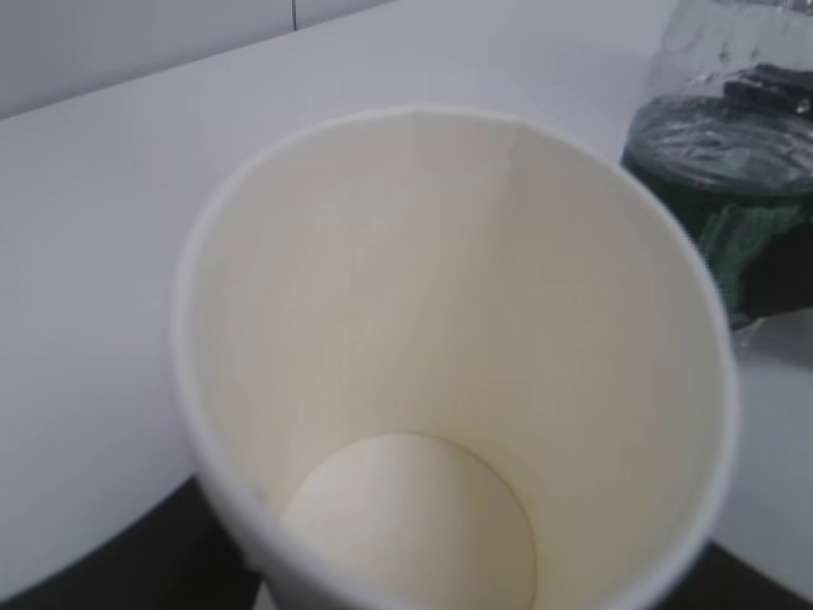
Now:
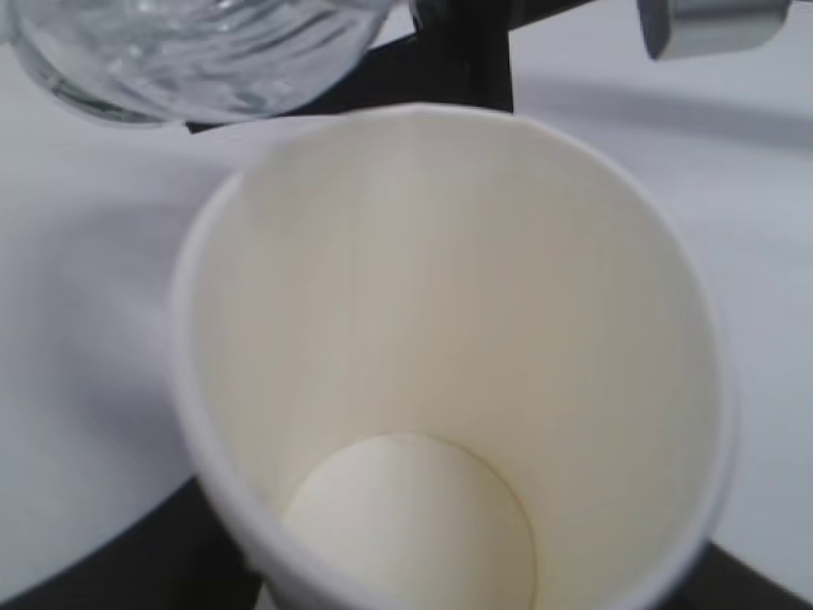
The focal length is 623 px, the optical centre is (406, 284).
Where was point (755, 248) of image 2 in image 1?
out of view
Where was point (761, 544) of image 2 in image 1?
out of view
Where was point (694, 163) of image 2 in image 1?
out of view
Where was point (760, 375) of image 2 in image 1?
out of view
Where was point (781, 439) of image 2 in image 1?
out of view
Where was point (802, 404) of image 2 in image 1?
out of view
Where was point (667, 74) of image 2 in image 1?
out of view
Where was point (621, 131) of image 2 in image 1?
out of view
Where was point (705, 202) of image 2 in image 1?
out of view
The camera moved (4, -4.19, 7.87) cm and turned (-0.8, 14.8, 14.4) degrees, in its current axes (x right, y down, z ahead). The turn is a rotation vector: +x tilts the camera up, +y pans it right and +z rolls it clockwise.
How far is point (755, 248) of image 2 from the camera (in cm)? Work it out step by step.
In image 1: out of view, so can't triangulate
Depth ≈ 25.6 cm
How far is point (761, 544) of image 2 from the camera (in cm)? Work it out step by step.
In image 1: out of view, so can't triangulate
Depth ≈ 15.8 cm
